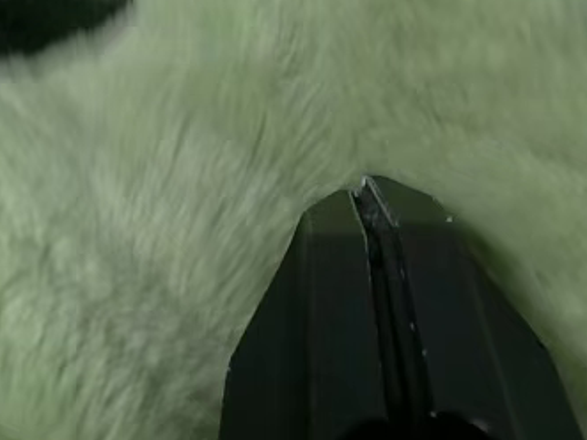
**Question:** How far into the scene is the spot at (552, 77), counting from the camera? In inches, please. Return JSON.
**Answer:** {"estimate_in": 3.6}

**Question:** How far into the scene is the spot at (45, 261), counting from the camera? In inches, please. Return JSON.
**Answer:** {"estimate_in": 3.3}

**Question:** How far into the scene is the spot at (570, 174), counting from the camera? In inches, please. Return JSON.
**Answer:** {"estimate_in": 3.4}

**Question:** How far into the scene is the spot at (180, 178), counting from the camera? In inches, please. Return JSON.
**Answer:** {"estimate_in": 3.7}

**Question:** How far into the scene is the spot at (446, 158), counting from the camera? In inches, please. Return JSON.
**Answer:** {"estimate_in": 3.7}

